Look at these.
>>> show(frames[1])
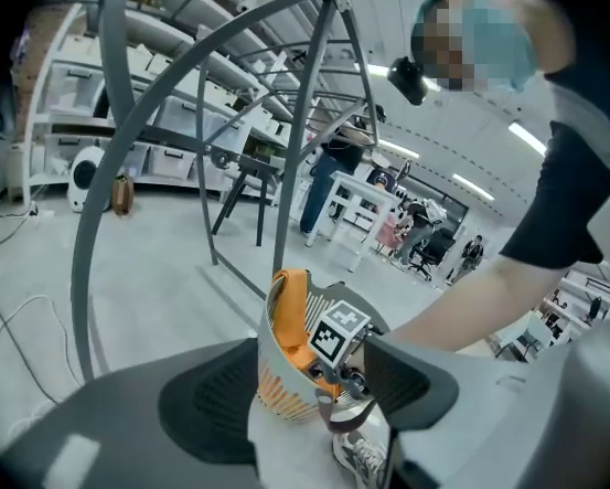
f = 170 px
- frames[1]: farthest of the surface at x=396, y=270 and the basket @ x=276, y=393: surface at x=396, y=270
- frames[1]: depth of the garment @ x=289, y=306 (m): 0.42
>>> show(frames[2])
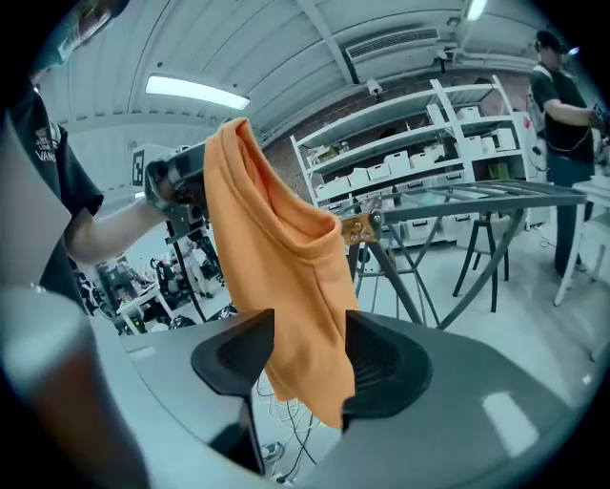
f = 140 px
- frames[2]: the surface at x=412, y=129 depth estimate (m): 1.50
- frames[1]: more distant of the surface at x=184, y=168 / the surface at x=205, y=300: surface at x=184, y=168
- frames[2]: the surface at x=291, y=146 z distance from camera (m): 2.46
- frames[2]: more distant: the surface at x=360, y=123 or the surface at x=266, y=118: surface at x=266, y=118
